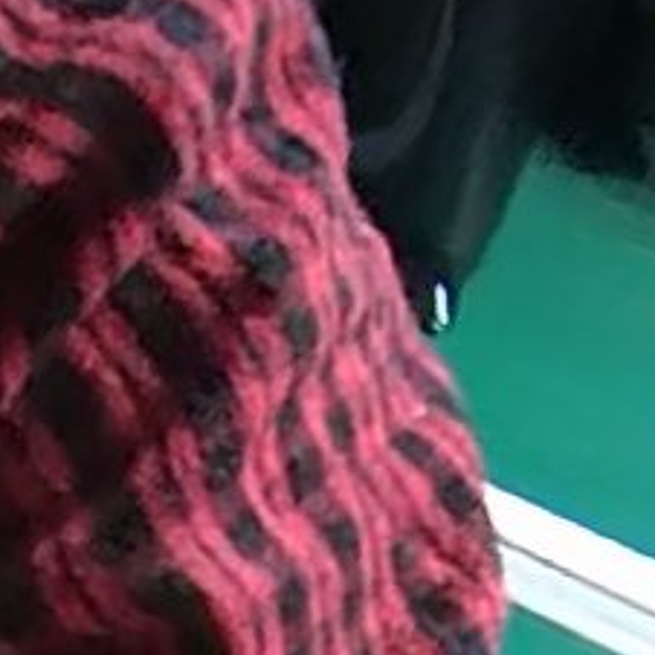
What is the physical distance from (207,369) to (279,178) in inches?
1.12

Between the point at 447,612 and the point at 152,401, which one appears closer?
the point at 152,401

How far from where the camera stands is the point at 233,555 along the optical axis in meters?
0.19

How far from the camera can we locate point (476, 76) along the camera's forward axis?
0.71m

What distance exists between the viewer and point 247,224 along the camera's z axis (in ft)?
0.66

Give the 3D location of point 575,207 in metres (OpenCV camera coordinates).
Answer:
(0.112, -0.054, 0.743)

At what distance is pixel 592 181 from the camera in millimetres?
757

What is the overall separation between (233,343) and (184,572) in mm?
28

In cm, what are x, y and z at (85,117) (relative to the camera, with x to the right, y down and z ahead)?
(-2.6, -2.3, 18.3)

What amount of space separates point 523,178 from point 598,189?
0.116 ft

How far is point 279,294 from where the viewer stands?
0.638 feet

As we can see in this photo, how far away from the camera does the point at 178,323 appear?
195 millimetres

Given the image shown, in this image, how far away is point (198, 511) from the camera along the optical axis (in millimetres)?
184

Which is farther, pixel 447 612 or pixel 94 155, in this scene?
pixel 447 612

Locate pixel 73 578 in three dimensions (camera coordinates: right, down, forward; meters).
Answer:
(-0.028, 0.027, 0.182)

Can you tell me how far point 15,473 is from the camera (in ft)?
0.64

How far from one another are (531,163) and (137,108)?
1.917 ft

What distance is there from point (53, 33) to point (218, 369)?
4.2cm

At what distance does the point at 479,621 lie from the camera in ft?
0.70
